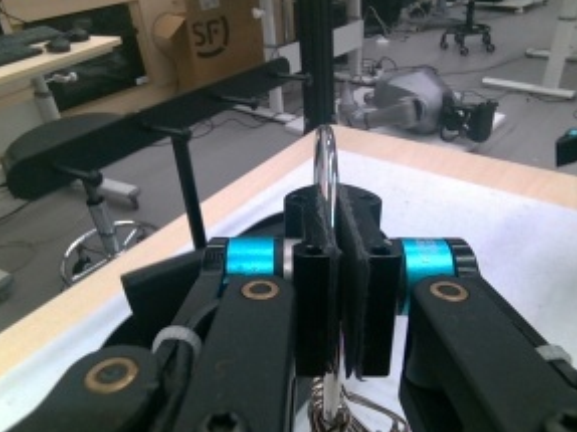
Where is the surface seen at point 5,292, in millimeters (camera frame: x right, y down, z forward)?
(-919, 248, 1407)

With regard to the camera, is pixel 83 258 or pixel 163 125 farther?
pixel 83 258

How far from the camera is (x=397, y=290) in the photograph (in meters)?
0.08

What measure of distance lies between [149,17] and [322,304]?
2.85 meters

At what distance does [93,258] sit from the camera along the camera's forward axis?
145.6cm

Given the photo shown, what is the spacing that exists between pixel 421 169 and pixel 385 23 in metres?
3.51

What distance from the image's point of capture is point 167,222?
170.4cm

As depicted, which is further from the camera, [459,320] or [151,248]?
[151,248]

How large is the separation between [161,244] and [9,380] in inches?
8.14

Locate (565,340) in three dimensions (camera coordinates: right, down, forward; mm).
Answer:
(219, 98, 341)

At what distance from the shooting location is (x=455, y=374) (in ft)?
0.19

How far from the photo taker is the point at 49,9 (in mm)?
2147

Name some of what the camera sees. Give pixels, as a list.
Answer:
- ring (324,157)

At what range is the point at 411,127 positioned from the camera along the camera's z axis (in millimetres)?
1983

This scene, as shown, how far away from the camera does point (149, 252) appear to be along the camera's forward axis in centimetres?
50.6

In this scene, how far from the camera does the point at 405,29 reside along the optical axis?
3763mm

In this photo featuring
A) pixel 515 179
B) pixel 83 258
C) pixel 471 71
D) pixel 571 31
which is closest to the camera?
pixel 515 179

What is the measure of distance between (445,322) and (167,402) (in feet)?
0.14
